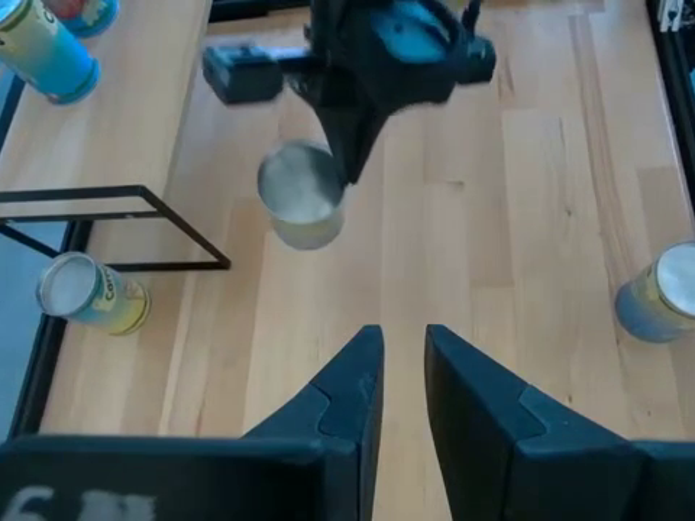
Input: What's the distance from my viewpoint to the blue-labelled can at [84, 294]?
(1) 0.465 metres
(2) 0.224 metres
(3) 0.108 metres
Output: (1)
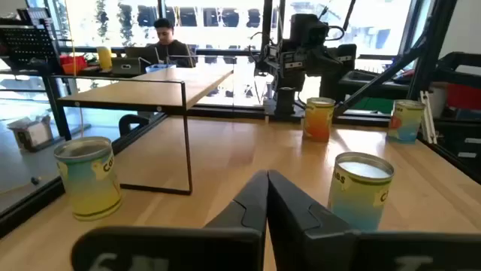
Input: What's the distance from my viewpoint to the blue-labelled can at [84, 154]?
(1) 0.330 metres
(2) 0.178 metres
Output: (1)
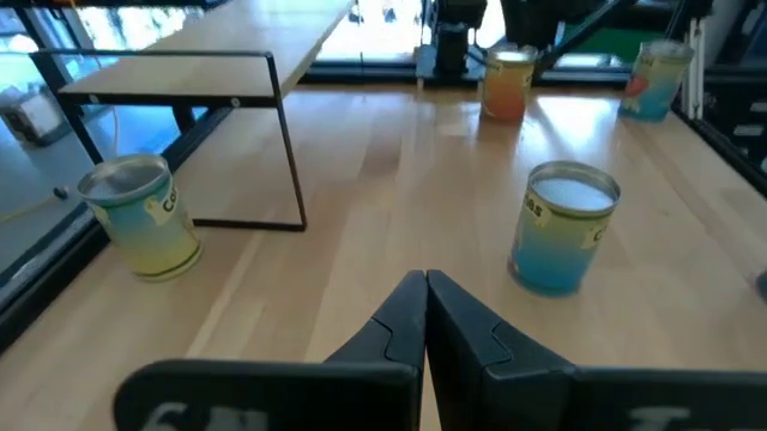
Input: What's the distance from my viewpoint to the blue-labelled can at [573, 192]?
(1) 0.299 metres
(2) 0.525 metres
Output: (1)
